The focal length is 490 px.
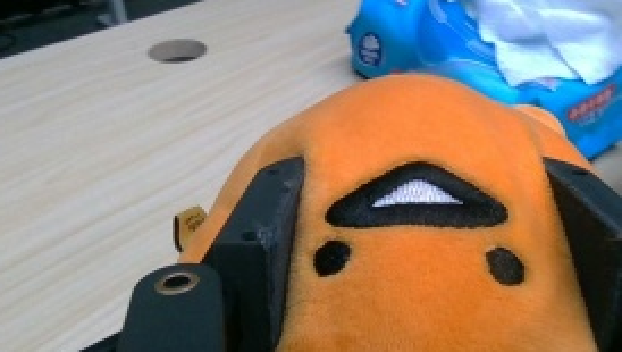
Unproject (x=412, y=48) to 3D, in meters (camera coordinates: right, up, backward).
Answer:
(0.073, 0.091, -0.344)

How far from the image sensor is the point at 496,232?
0.259 ft

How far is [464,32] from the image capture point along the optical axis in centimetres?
33.2

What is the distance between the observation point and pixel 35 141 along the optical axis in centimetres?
34.7

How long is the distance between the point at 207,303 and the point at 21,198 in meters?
0.28

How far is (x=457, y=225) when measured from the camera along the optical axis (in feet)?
0.26

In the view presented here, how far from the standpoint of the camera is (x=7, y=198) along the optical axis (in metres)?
0.30

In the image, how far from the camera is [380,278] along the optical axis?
0.250 feet

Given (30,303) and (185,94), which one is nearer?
(30,303)

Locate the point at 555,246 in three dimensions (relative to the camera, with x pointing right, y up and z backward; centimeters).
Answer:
(4.2, -1.2, -8.0)

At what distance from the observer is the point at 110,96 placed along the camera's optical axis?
39.0 cm

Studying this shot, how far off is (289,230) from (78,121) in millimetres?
326

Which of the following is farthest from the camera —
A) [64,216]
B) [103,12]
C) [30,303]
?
[103,12]

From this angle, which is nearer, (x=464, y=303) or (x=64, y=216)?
(x=464, y=303)

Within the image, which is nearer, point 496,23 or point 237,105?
point 496,23

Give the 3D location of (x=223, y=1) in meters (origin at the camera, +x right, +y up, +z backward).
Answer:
(-0.093, 0.191, -0.549)

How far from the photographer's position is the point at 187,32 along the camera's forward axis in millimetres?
481

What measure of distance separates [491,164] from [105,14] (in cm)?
236.2

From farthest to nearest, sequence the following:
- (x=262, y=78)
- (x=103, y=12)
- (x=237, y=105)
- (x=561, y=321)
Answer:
1. (x=103, y=12)
2. (x=262, y=78)
3. (x=237, y=105)
4. (x=561, y=321)

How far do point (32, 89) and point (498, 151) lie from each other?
399mm

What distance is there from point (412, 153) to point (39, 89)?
0.39 meters

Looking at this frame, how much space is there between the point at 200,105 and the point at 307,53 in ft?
0.39

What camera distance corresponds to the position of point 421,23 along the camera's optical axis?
0.35 m
